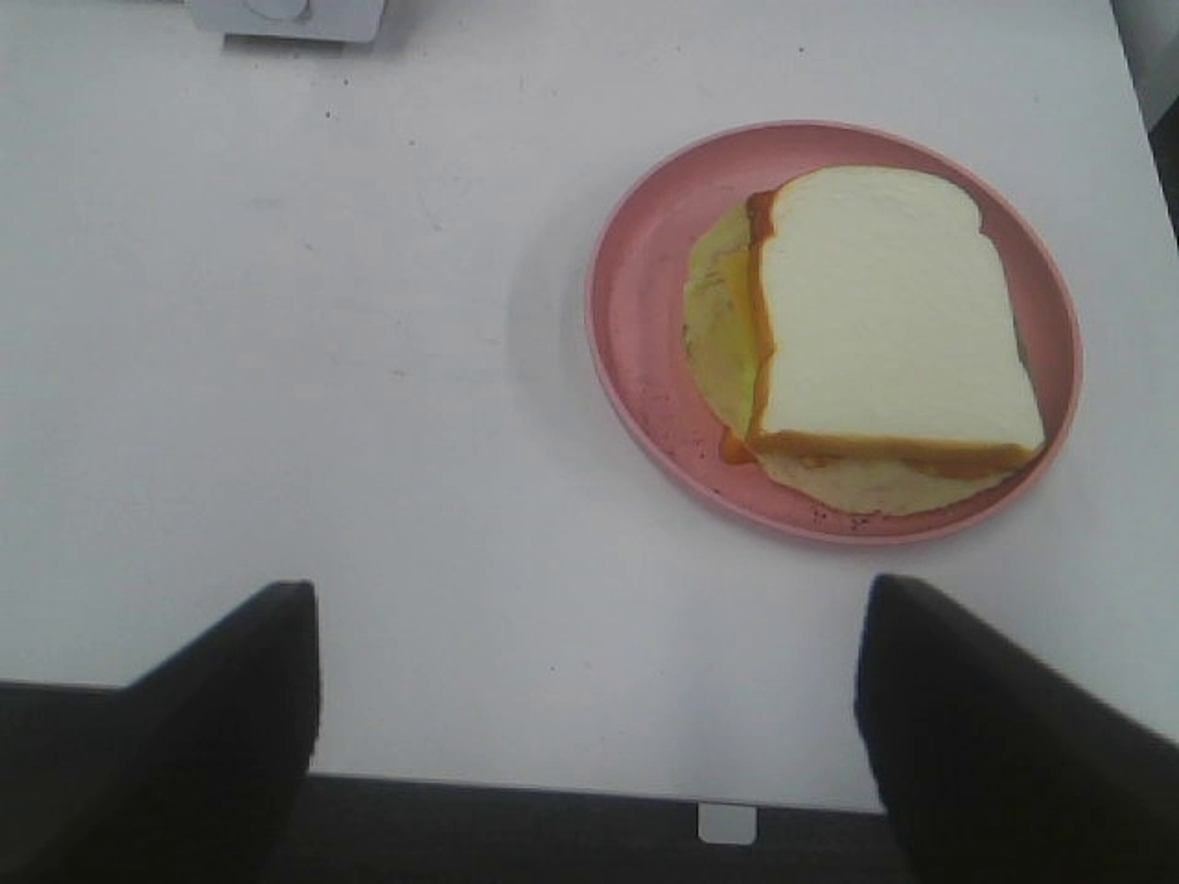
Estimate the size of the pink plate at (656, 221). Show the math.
Physical size ≈ 20.8 cm
Edge pixels: (597, 248), (1070, 417)
Size in the image = sqrt((1070 - 597)^2 + (417 - 248)^2) = 502 px
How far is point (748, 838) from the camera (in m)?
0.330
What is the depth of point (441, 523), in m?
0.378
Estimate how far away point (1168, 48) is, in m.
0.512
